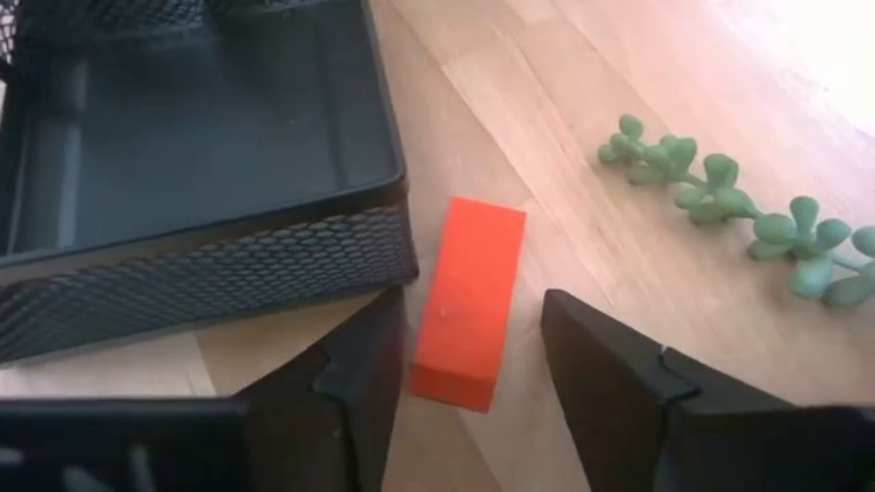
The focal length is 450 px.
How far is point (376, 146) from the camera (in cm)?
11.4
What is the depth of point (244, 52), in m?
0.13
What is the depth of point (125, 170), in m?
0.12
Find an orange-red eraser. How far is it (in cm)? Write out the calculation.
Pixel: (457, 361)
Edge pixels: (448, 402), (491, 205)
Span in pixels = √((491 - 448)² + (402 - 205)²) = 202 px
Real span ≈ 4.5 cm
Distance = focal length · real span / span in pixels = 450 · 4.5 / 202 = 10.0 cm
